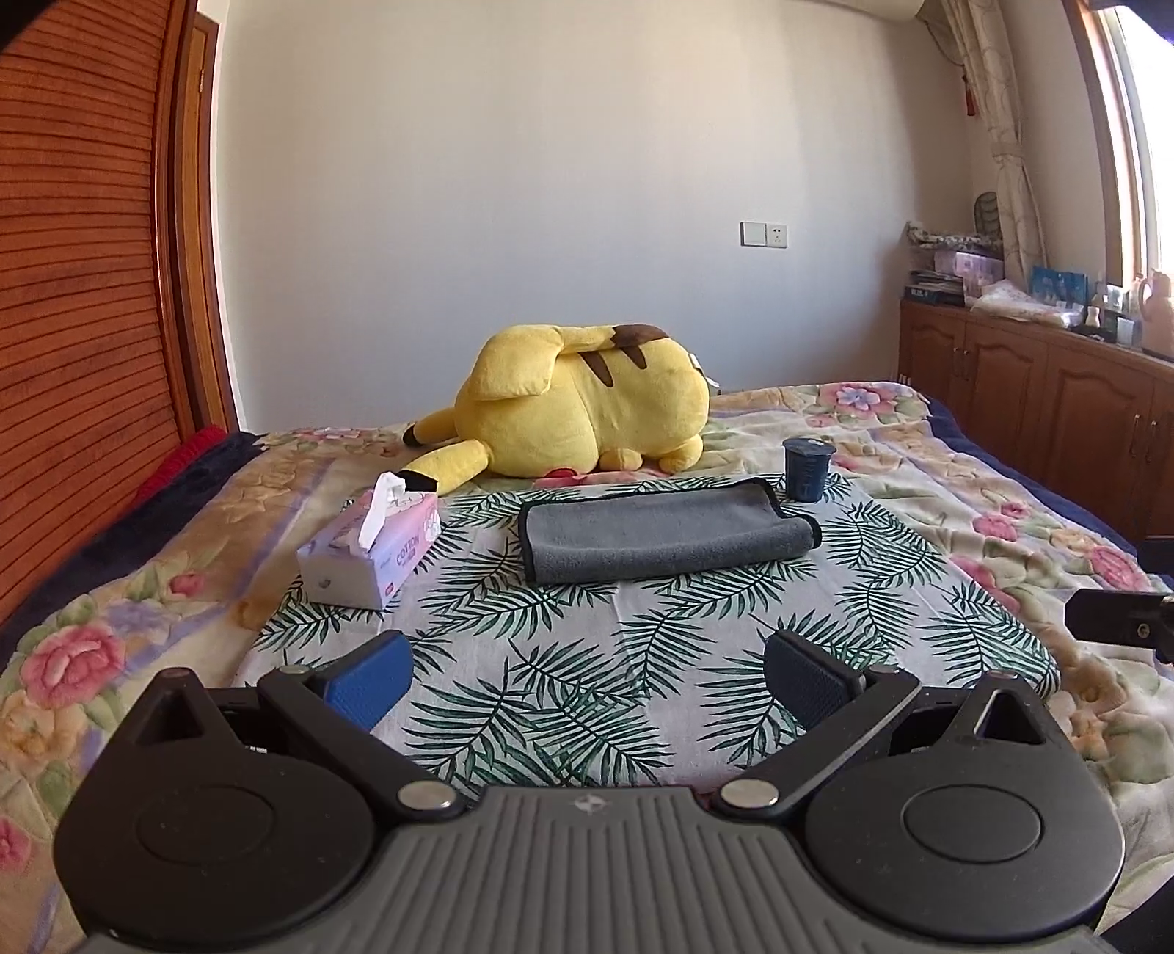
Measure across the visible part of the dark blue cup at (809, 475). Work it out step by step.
True size ≈ 7.9 cm
Endpoints: (809, 437), (809, 503)
Size in the image = 503 - 437 = 66 px
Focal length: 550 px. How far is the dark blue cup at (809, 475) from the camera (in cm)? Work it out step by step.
Distance from the camera = focal length × true size / size in the image = 550 × 7.9 / 66 = 65.8 cm
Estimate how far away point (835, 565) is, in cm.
48.3
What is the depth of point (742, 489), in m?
0.623
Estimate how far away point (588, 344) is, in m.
0.758
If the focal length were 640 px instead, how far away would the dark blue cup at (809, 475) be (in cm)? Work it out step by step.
Distance from the camera = focal length × true size / size in the image = 640 × 7.9 / 66 = 76.6 cm
